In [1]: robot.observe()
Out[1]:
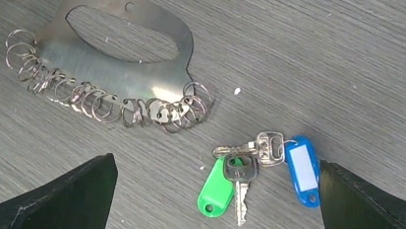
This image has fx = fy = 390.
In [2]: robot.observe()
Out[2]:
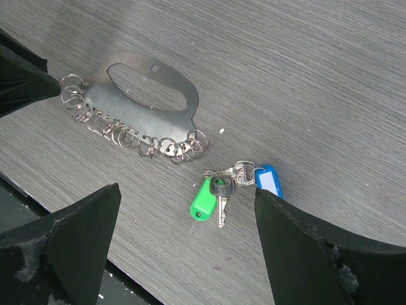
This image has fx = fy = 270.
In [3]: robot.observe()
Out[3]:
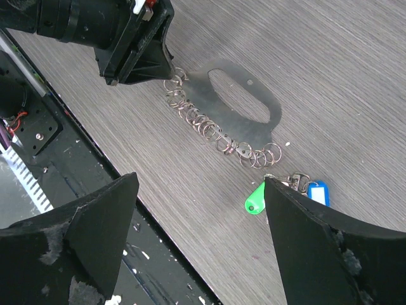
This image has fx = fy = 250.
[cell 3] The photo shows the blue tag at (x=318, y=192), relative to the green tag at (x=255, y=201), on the right.
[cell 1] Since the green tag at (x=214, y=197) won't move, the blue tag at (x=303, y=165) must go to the left in the image to meet it.
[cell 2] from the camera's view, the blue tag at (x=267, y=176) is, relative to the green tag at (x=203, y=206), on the right.
